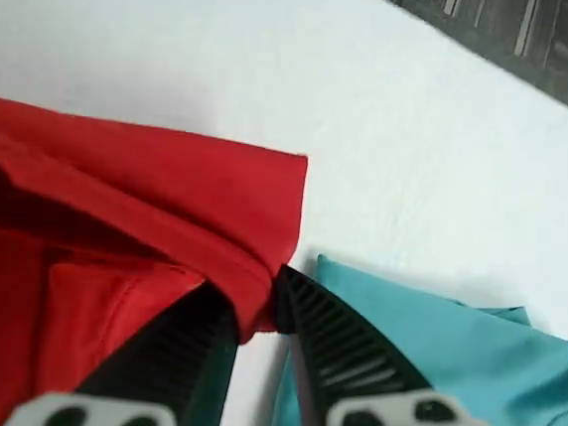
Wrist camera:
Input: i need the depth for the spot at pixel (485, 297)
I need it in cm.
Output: 25.6 cm.
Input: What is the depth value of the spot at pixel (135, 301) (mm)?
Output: It's 201 mm away.
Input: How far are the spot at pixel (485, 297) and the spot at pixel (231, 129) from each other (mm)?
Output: It's about 172 mm.
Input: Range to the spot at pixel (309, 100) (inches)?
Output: I'd say 9.8 in.
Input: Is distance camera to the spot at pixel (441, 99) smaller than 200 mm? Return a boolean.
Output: False
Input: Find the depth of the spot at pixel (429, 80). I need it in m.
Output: Maybe 0.270 m.
